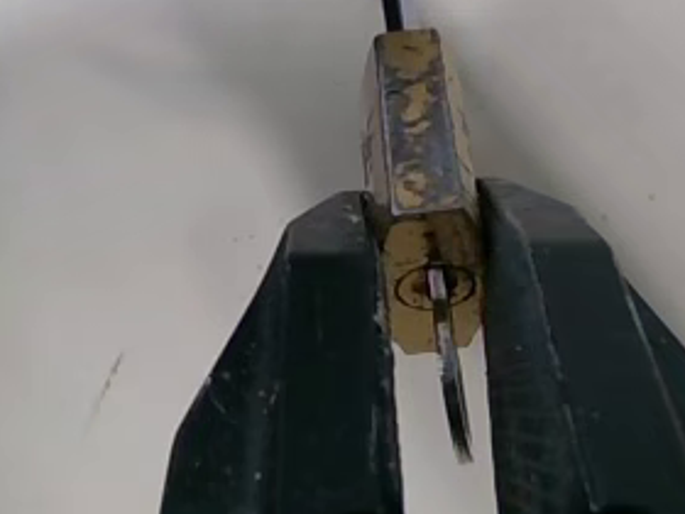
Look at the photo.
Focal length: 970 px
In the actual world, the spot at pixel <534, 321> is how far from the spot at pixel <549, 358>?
0.5 cm

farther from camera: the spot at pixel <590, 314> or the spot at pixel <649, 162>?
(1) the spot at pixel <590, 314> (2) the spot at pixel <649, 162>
(2) the spot at pixel <649, 162>

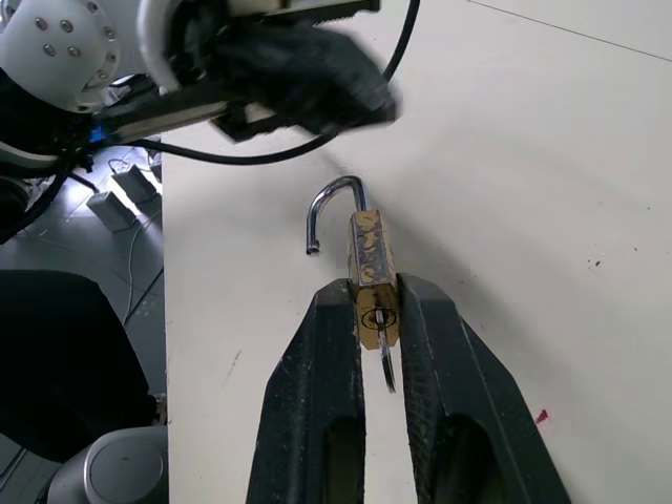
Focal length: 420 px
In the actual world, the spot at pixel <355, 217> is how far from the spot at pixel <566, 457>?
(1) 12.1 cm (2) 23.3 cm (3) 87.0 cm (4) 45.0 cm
(1) 12.1 cm

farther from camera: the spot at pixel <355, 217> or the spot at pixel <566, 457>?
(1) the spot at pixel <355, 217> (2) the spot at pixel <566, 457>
(2) the spot at pixel <566, 457>

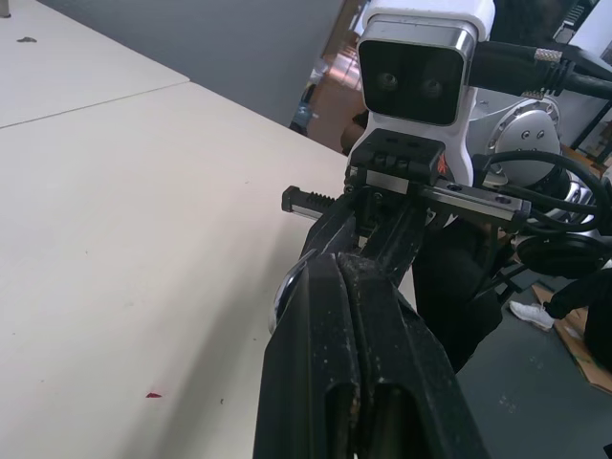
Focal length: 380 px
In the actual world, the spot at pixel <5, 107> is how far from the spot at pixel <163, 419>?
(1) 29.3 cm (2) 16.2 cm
(1) 29.3 cm

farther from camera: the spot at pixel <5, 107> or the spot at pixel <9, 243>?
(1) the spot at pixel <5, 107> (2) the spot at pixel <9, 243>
(1) the spot at pixel <5, 107>

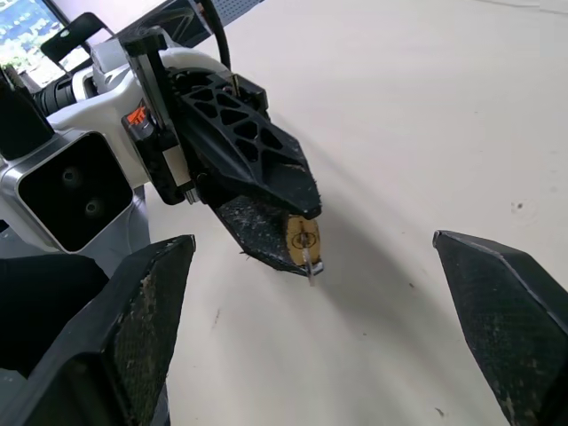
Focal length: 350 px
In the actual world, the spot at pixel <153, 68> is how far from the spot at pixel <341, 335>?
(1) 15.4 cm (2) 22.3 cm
(1) 15.4 cm

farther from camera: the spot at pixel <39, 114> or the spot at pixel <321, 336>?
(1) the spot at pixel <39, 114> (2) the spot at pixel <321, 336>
(2) the spot at pixel <321, 336>

